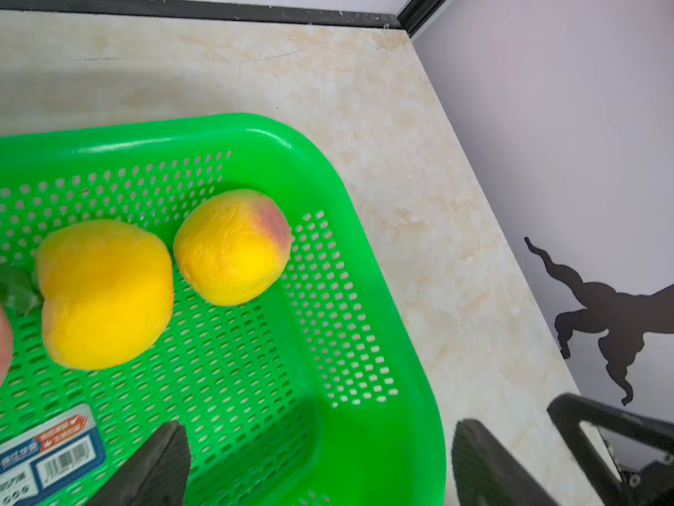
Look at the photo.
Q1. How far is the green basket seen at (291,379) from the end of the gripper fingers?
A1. about 8in

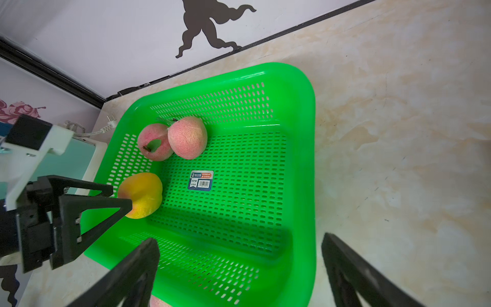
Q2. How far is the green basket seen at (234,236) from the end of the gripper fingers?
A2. about 7in

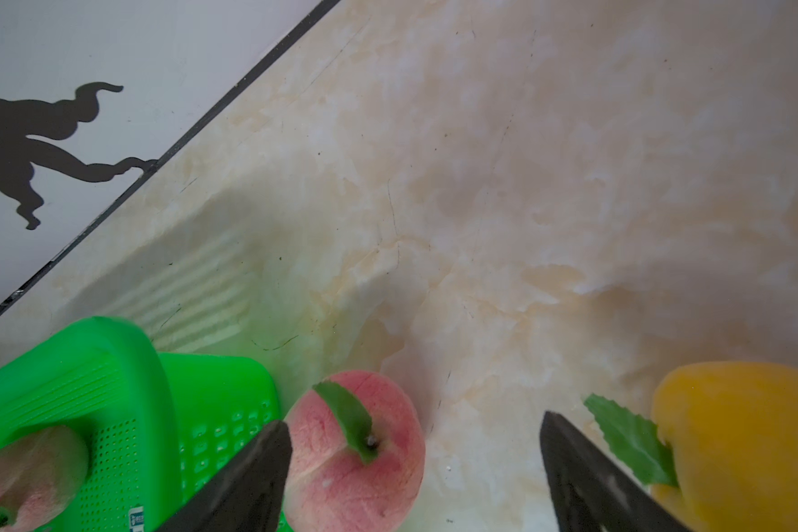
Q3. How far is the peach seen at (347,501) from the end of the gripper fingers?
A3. about 2in

